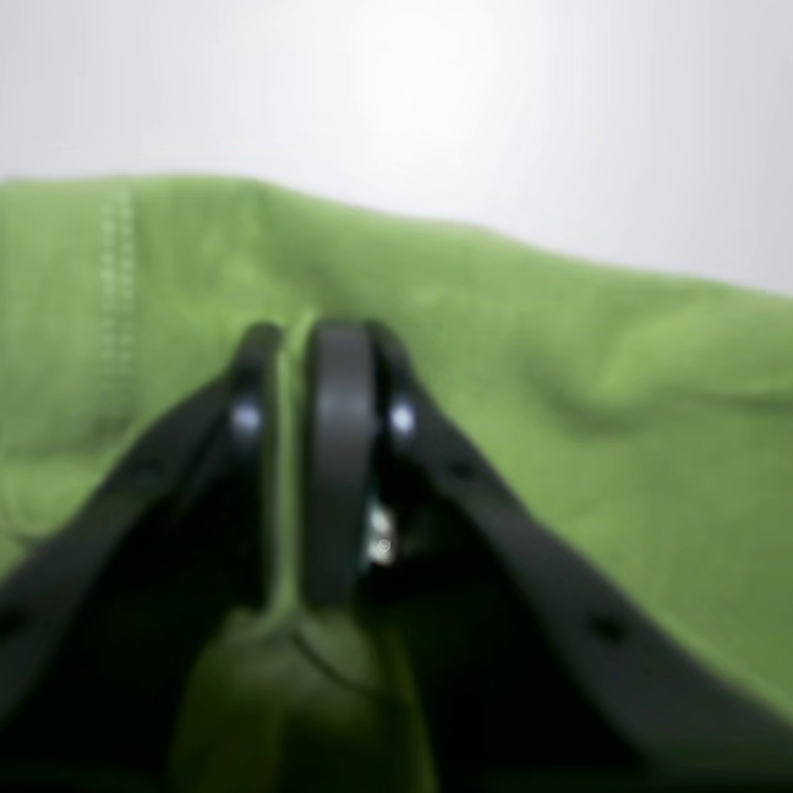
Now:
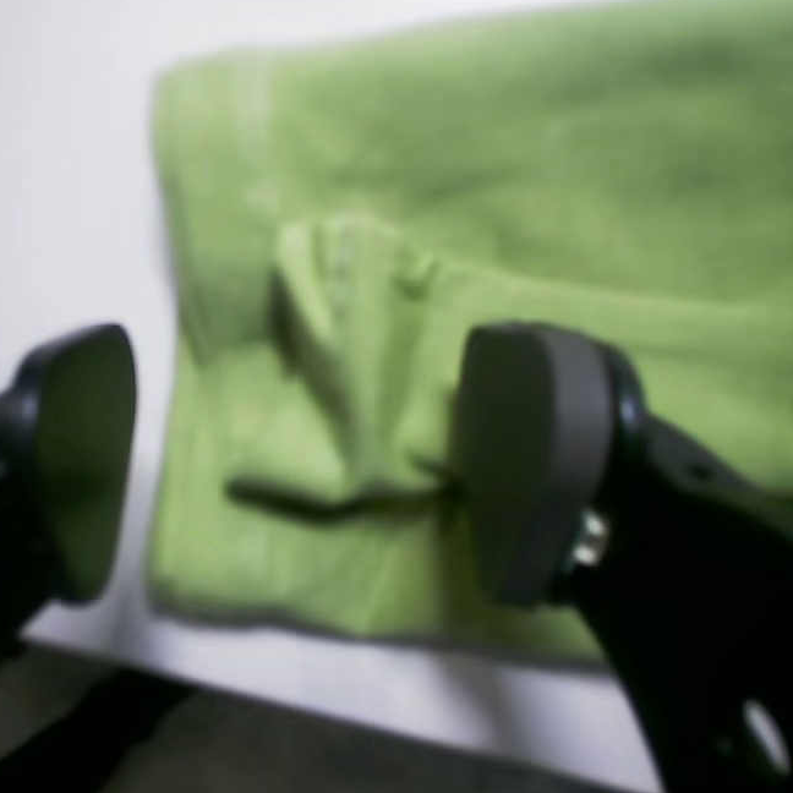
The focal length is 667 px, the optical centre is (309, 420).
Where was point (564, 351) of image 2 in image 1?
moved
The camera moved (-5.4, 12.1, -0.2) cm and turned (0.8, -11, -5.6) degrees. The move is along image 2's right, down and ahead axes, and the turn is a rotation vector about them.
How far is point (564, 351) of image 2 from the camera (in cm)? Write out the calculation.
In image 1: it moved, so can't triangulate
Estimated depth ≈ 7.8 cm
